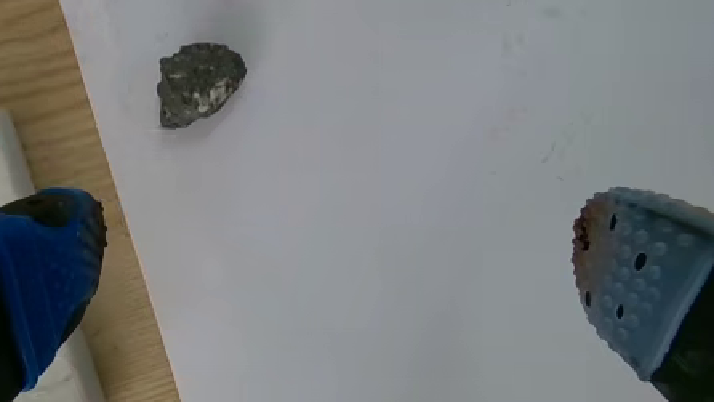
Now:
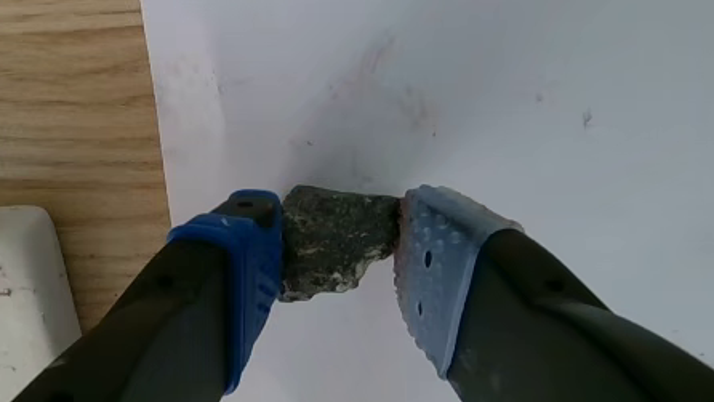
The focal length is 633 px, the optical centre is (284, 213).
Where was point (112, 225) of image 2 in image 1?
[52, 117]
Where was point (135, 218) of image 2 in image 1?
[66, 109]
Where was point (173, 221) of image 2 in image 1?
[92, 105]
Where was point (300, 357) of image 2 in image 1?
[199, 191]
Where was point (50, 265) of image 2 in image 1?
[12, 142]
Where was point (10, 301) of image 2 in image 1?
out of view
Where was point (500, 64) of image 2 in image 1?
out of view
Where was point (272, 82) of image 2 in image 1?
out of view
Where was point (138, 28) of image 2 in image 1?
out of view
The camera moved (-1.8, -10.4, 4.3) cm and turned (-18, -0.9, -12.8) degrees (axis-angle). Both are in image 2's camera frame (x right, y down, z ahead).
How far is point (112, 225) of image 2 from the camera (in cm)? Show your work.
In image 1: (52, 117)
Lens distortion: small
With the camera's turn undone = (52, 117) rotated by (18, 0.9, 12.8) degrees = (90, -158)
Shift in y = -158 - 225 = -383 px
Pixels from centre = -158 - 213 = -371 px
Depth = (focal length * move down - pixels from centre * move ahead) / shift = (633 * (-10.4) - (-371) * 4.3) / (-383) = (-6583.2 - (-1595.3)) / (-383) = -4987.9 / (-383) = 13.0 cm
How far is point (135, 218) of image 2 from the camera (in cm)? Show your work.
In image 1: (66, 109)
Lens distortion: small
With the camera's turn undone = (66, 109) rotated by (18, 0.9, 12.8) degrees = (107, -164)
Shift in y = -164 - 218 = -382 px
Pixels from centre = -164 - 213 = -377 px
Depth = (focal length * move down - pixels from centre * move ahead) / shift = (633 * (-10.4) - (-377) * 4.3) / (-382) = (-6583.2 - (-1621.1)) / (-382) = -4962.1 / (-382) = 13.0 cm
